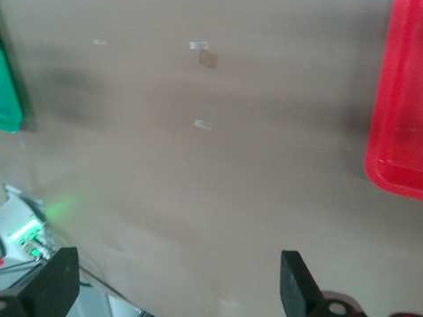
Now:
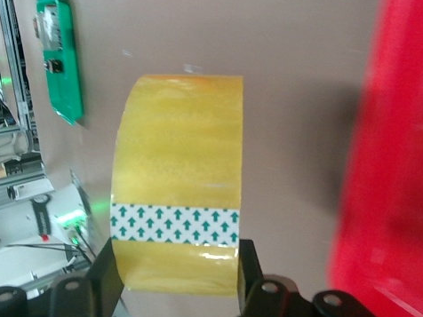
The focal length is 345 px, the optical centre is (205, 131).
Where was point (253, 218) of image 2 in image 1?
[279, 153]
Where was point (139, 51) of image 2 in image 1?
[121, 38]
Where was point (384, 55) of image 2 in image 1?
[401, 11]
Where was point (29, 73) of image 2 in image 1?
out of view
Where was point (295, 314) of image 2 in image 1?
on the gripper
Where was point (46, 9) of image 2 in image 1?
out of view
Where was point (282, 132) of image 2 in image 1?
[303, 80]
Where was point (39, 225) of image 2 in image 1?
out of view
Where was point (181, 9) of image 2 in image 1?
out of view
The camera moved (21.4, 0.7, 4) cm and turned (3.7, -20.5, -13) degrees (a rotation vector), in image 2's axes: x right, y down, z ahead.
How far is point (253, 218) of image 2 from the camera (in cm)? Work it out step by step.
Match in image 1: (279, 153)
Lens distortion: small
Without the rotation = (279, 153) rotated by (-3.7, 20.5, 13) degrees = (414, 215)
Shift in x = 414 - 253 = 161 px
Pixels from centre = 414 - 205 = 209 px
Depth = (focal length * move right - pixels from centre * move ahead) / shift = (345 * 21.4 - 209 * 4) / 161 = (7383 - 836) / 161 = 6547 / 161 = 40.7 cm
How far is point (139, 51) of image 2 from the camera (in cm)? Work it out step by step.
Match in image 1: (121, 38)
Lens distortion: small
Without the rotation = (121, 38) rotated by (-3.7, 20.5, 13) degrees = (266, 60)
Shift in x = 266 - 139 = 127 px
Pixels from centre = 266 - 205 = 61 px
Depth = (focal length * move right - pixels from centre * move ahead) / shift = (345 * 21.4 - 61 * 4) / 127 = (7383 - 244) / 127 = 7139 / 127 = 56.2 cm
